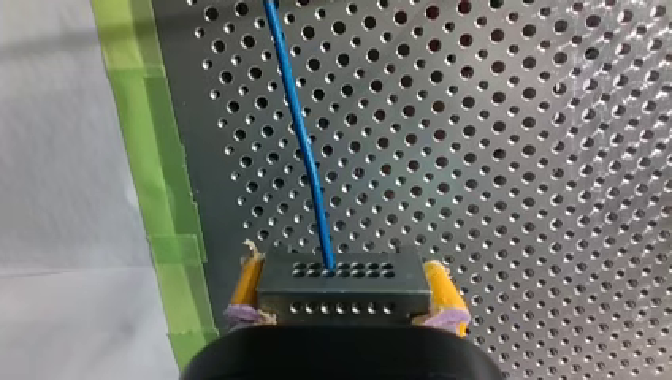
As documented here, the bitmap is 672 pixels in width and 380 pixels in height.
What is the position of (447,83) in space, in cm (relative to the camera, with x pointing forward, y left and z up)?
(30.8, -7.1, 7.8)

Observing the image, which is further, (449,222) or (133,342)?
(133,342)

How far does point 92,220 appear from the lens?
35.7 centimetres

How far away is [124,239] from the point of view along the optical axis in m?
0.36

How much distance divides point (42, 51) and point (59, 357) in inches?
10.00

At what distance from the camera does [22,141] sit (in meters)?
0.34

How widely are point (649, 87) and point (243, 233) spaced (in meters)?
0.29

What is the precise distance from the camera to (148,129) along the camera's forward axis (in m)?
0.33

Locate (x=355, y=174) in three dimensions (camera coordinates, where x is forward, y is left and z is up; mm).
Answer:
(339, -13, 20)

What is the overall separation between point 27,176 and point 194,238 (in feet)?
0.41

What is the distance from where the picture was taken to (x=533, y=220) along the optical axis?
13.45 inches

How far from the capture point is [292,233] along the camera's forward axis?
0.35 metres

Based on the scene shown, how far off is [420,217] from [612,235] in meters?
0.14

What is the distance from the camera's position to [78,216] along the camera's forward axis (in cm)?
35.6

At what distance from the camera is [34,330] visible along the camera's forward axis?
1.311ft

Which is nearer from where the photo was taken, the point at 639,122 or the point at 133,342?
the point at 639,122

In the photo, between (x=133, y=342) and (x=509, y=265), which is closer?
(x=509, y=265)

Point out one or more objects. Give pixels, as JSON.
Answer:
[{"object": "black connector", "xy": [341, 285]}, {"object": "blue cable", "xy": [306, 149]}]
